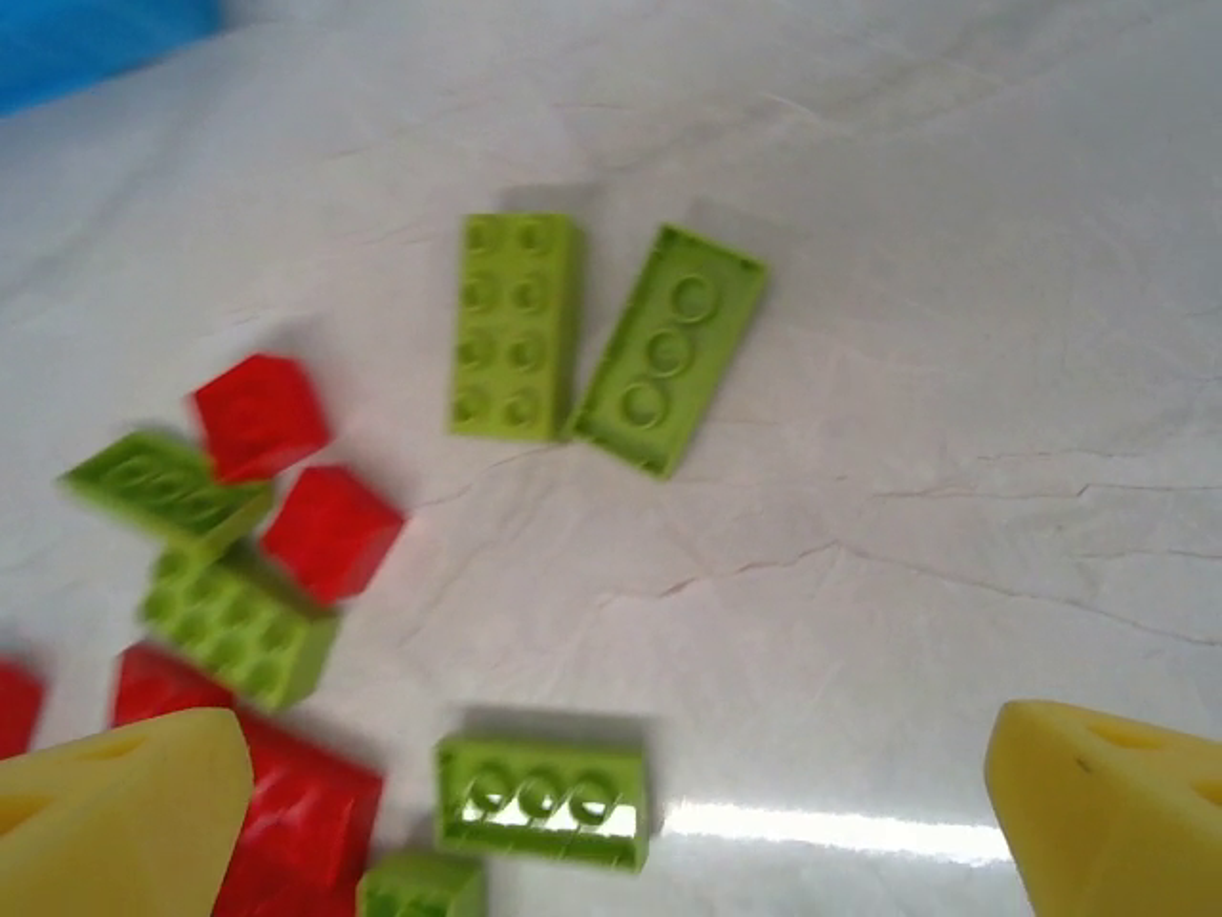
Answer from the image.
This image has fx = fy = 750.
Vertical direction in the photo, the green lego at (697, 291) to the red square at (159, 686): down.
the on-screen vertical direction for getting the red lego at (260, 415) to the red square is down
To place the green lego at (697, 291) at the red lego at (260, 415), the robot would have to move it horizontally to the left in the image.
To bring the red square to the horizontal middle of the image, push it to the right.
